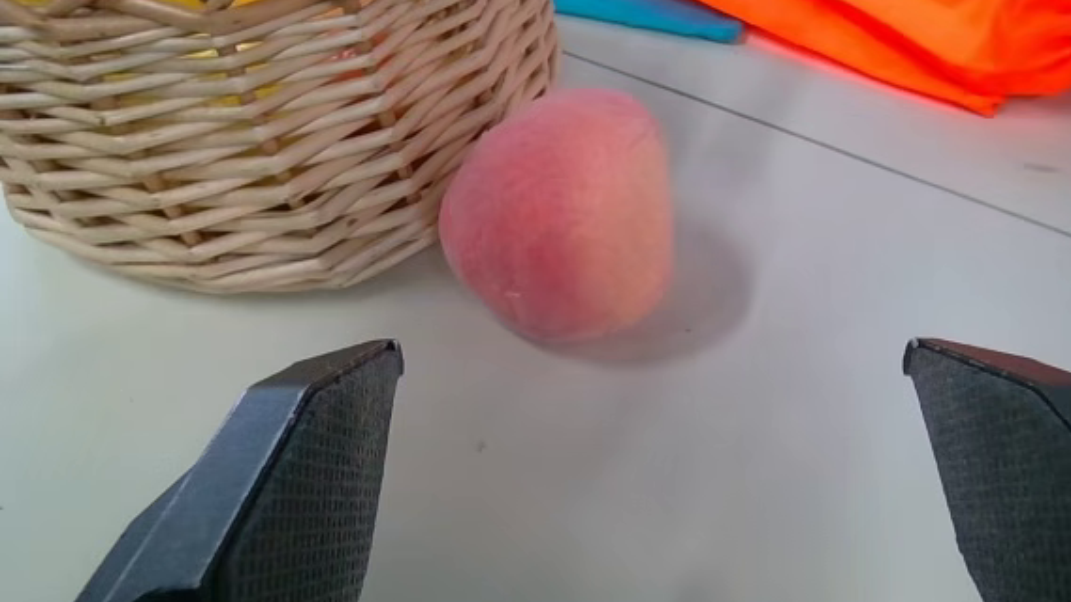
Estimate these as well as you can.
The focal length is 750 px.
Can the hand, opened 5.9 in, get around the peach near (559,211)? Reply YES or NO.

YES

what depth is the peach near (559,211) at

approximately 19.1 cm

